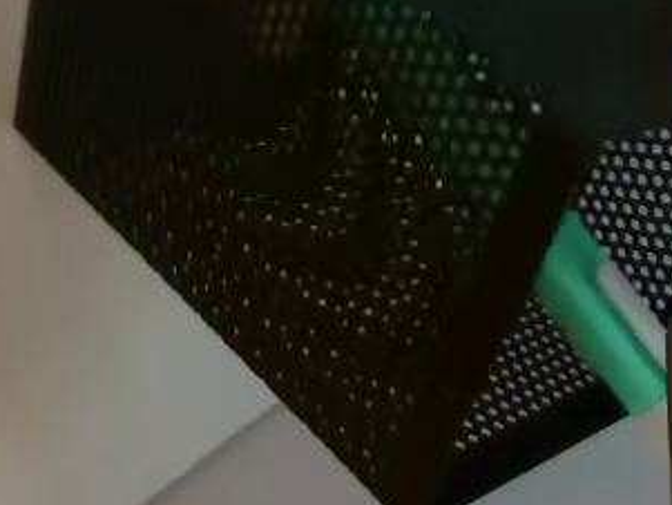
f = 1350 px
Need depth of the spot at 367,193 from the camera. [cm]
Roughly 18.8 centimetres.
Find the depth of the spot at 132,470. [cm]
The spot at 132,470 sits about 35.5 centimetres away.
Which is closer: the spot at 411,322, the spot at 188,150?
The spot at 411,322, it seems.
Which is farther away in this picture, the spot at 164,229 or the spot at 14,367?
It's the spot at 14,367.
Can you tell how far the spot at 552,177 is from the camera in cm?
I'd estimate 16.5 centimetres.
